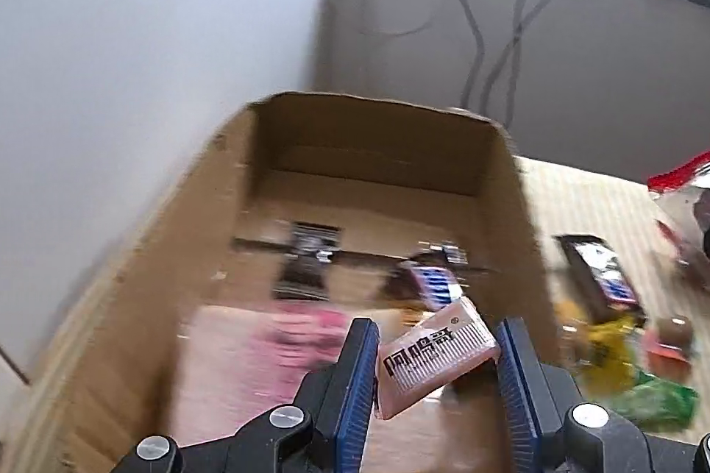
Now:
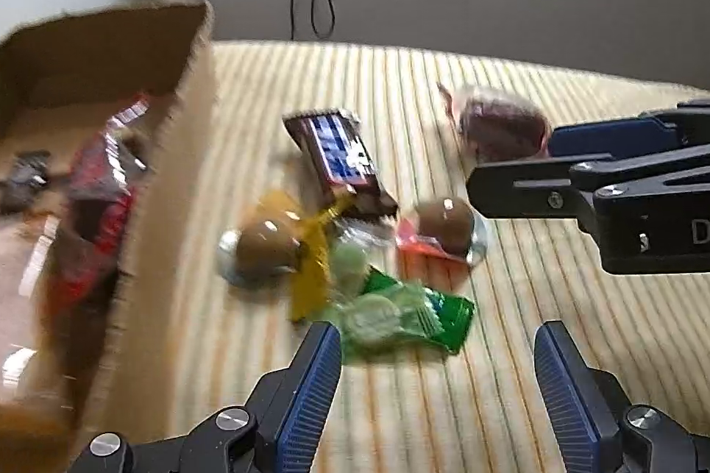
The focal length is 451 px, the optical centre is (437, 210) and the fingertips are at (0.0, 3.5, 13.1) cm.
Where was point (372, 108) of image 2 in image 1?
[605, 231]
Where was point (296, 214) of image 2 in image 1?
[582, 320]
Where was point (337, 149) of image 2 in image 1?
[602, 270]
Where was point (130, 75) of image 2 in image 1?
[403, 165]
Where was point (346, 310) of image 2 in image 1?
[632, 396]
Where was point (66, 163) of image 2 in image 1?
[357, 242]
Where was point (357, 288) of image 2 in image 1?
[633, 379]
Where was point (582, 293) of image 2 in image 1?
out of view
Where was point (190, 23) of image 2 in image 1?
[482, 136]
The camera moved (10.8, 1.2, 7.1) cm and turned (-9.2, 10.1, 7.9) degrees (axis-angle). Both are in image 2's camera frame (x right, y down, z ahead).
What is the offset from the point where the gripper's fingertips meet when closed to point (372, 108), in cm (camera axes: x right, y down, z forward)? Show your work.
Match in image 1: (605, 231)
Lens distortion: too large to triangulate
Depth by eye ≈ 27.4 cm
Right of the camera = (x - centre x) * depth / focal length = (372 - 437) * 27.4 / 451 = -3.9 cm
Down from the camera = (y - centre y) * depth / focal length = (108 - 210) * 27.4 / 451 = -6.2 cm
From the fingertips = (right, down, depth) - fingertips = (-3.9, -6.2, 27.4) - (0.0, 3.5, 13.1) = (-3.9, -9.7, 14.3) cm
Between the fingers? no
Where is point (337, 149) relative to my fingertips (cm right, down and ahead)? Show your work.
Match in image 1: (602, 270)
Lens distortion: too large to triangulate
Depth by eye ≈ 21.1 cm
Right of the camera = (x - centre x) * depth / focal length = (337 - 437) * 21.1 / 451 = -4.7 cm
Down from the camera = (y - centre y) * depth / focal length = (149 - 210) * 21.1 / 451 = -2.9 cm
From the fingertips = (right, down, depth) - fingertips = (-4.7, -2.9, 21.1) - (0.0, 3.5, 13.1) = (-4.7, -6.4, 8.0) cm
Between the fingers? no
